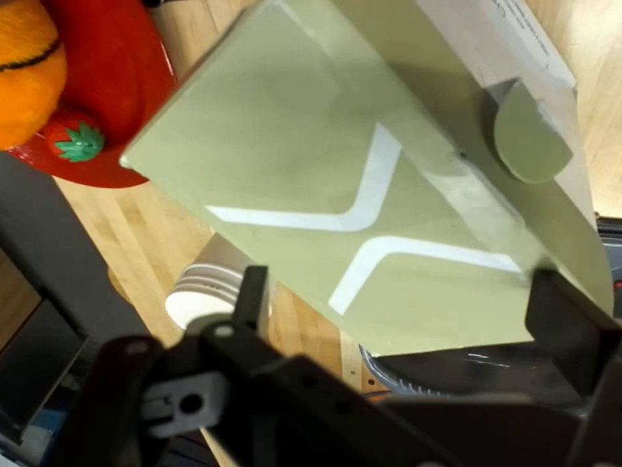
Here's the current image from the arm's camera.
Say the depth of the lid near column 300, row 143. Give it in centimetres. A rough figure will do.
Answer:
About 15 cm
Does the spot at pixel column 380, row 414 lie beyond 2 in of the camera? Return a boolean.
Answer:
True
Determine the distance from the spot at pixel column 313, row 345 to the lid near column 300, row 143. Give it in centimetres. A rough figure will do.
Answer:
About 49 cm
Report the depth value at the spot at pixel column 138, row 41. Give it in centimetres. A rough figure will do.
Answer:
About 31 cm
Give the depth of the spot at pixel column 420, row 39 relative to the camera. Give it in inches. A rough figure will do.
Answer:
About 5 in
